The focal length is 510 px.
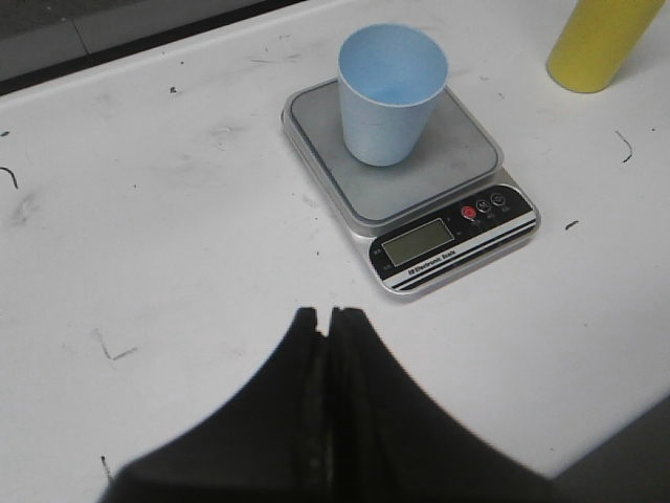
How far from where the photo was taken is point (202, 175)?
44.0 cm

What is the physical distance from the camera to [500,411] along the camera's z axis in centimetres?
35.4

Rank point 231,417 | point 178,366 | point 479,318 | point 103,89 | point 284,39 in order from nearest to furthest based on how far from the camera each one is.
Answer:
point 231,417 < point 178,366 < point 479,318 < point 103,89 < point 284,39

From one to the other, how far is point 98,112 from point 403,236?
298mm

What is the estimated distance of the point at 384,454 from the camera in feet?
0.214

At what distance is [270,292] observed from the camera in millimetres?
389

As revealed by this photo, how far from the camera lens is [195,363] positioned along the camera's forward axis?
1.183ft

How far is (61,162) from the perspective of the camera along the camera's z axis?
0.439 meters

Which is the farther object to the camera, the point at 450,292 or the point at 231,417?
the point at 450,292

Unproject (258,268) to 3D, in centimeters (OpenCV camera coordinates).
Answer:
(-6.1, 3.1, 39.8)

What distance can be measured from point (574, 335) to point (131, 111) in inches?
16.42

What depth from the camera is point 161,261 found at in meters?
0.398

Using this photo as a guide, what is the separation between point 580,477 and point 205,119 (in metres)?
0.403

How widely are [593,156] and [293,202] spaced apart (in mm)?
276

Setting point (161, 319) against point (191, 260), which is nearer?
point (161, 319)

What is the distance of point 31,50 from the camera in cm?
46.3

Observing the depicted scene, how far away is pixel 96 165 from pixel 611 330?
43.3cm

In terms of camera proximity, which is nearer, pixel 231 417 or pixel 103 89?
pixel 231 417

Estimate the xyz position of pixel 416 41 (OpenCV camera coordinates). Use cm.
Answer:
(5.7, -13.2, 36.4)

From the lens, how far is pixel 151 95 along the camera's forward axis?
1.579ft

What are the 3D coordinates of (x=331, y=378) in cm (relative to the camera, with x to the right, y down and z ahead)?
(-0.1, 2.9, 10.0)

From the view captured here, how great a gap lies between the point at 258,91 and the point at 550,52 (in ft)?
1.000

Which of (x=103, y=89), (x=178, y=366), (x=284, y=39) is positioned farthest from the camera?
(x=284, y=39)
